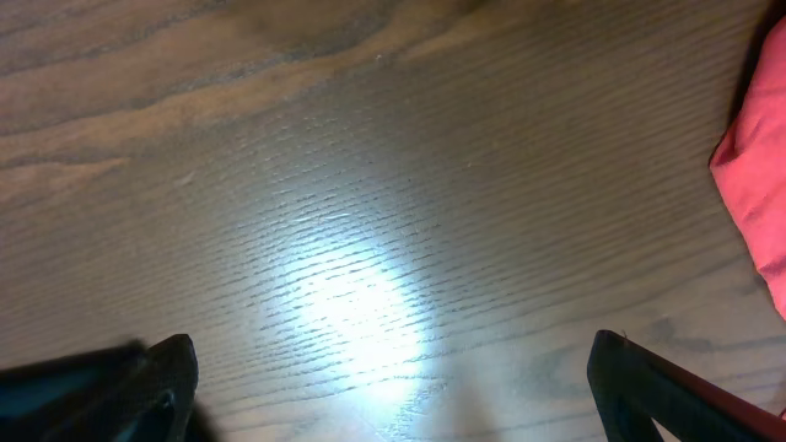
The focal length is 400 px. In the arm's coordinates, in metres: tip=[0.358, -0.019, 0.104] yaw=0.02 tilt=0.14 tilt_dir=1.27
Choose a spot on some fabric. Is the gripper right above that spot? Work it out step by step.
Fabric: pixel (749, 158)
Spot straight below the gripper: (380, 220)
Offset right in the image ≈ 0.181 m
Offset up in the image ≈ 0.032 m
Image right, in the arm's axes = (cos(yaw), sin(yaw)) = (cos(0.02), sin(0.02)) = (1.000, 0.020)
Image up, in the arm's axes = (-sin(yaw), cos(yaw)) = (-0.020, 1.000)
Move = offset right × image right + offset up × image up = 0.181 × (1.000, 0.020) + 0.032 × (-0.020, 1.000) = (0.180, 0.036) m
Target = tip + move = (0.358, -0.019) + (0.180, 0.036) = (0.538, 0.017) m
Distance to move = √(0.180² + 0.036²) = 0.184 m
Lined up (within 0.02 m)? 0.184 ≥ 0.02, so no
